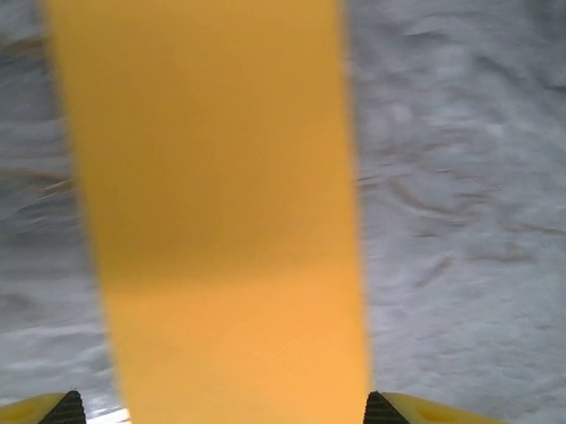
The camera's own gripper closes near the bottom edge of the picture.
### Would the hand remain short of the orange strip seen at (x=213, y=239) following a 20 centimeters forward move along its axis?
no

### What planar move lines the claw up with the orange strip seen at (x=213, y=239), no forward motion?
left by 0.4 centimeters, up by 0.8 centimeters

